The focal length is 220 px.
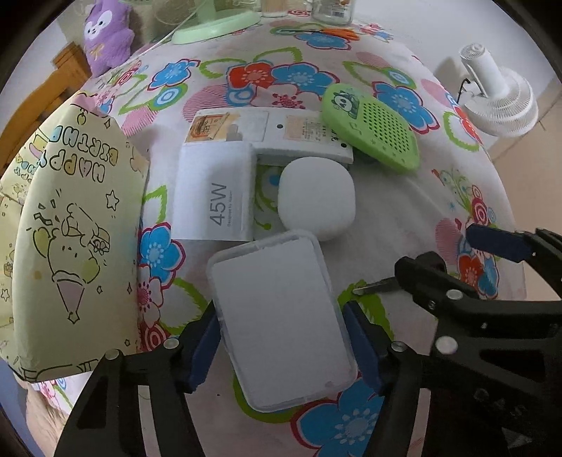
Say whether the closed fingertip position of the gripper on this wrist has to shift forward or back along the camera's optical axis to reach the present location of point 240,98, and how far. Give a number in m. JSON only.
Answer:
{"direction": "forward", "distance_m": 0.037}

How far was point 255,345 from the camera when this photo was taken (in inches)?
3.56

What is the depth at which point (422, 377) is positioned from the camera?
5.3cm

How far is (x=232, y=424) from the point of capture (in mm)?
104

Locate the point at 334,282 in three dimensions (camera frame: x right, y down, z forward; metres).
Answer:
(0.031, 0.022, 0.128)

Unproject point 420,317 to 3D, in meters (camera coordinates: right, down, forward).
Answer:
(0.094, 0.049, 0.121)

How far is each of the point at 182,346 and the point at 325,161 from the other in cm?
12.7

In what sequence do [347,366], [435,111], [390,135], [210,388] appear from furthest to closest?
[435,111], [390,135], [210,388], [347,366]

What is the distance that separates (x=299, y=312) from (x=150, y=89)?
0.305 metres

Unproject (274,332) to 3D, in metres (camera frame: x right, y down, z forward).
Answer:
(-0.004, 0.039, 0.093)

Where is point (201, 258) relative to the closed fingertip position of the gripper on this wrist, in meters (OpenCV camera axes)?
(-0.052, -0.026, 0.001)

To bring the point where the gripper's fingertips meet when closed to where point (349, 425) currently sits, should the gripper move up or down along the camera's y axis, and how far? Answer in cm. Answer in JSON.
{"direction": "down", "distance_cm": 8.7}

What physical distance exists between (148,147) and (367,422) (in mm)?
284

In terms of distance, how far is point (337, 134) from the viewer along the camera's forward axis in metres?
0.132

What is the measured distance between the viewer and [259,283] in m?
0.100

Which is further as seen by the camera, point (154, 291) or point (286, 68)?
point (286, 68)

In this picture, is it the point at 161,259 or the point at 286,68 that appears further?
the point at 286,68

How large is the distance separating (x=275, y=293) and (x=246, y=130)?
10.9 centimetres

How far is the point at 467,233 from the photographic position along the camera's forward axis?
0.440ft

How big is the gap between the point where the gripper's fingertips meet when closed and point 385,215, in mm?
91

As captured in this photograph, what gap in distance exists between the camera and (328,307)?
97mm

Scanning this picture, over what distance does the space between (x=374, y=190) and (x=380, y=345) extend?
10.9cm

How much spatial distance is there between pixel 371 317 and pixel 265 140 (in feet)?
0.436

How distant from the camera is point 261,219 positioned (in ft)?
0.453

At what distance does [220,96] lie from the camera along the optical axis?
0.169m

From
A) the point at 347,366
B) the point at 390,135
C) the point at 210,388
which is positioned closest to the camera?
the point at 347,366

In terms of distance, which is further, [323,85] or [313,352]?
[323,85]
